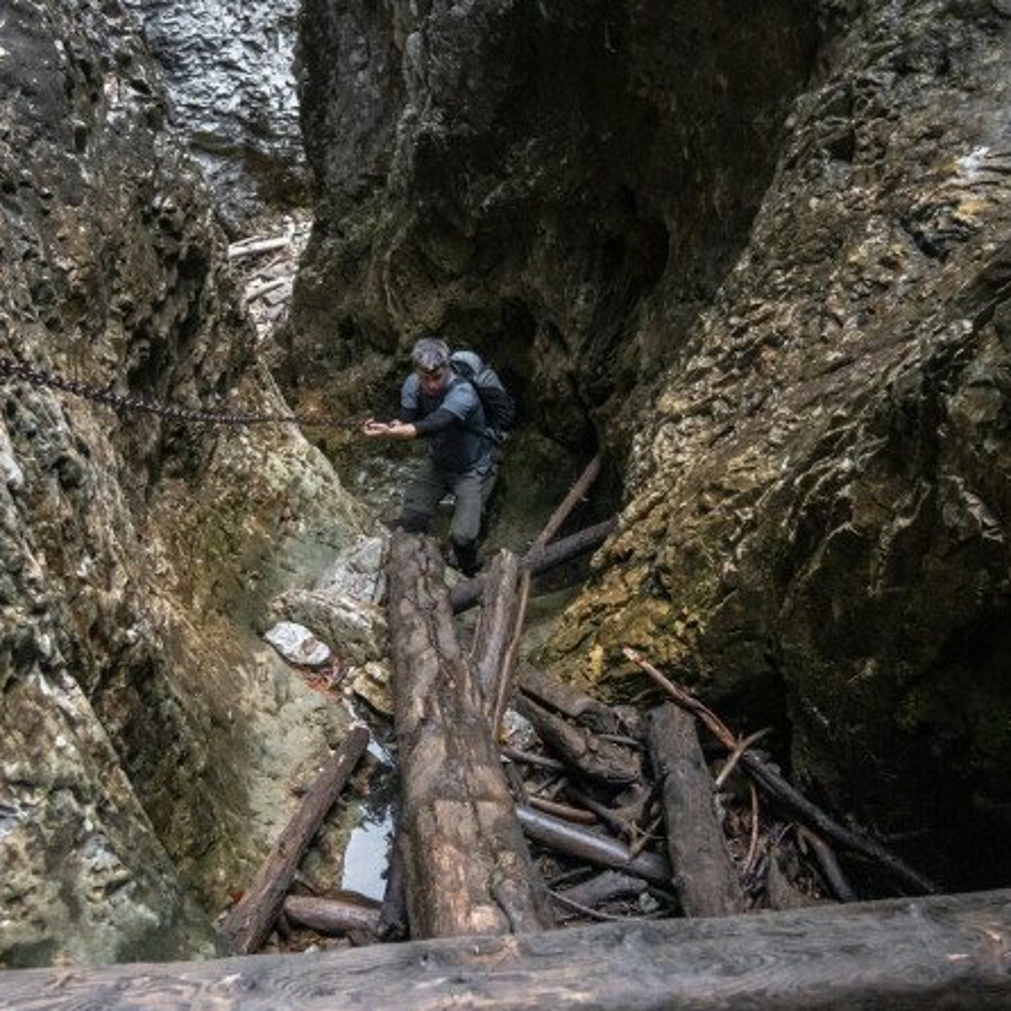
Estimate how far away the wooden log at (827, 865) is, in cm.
430.9
